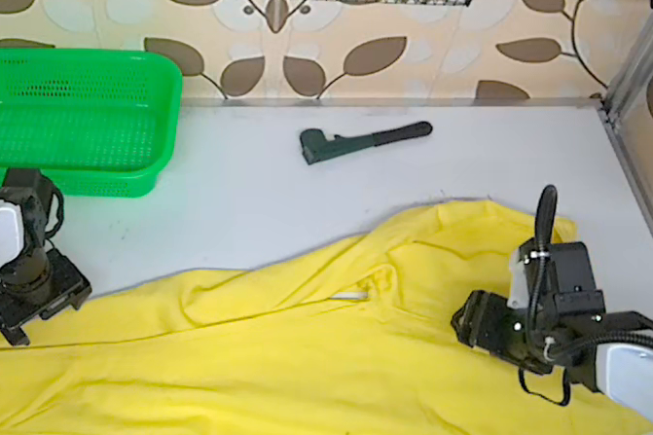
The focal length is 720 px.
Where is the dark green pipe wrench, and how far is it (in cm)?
(315, 146), 115.6 cm
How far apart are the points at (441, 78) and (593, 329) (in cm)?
66.3
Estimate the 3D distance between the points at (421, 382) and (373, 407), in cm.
7.5
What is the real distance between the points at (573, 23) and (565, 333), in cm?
65.6
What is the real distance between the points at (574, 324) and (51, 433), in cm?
60.4
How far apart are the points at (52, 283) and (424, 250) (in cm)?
51.2
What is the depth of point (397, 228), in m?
1.02
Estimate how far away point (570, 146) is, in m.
1.18
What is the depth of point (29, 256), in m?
0.78
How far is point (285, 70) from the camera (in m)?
1.22
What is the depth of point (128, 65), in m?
1.18
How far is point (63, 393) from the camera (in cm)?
90.4
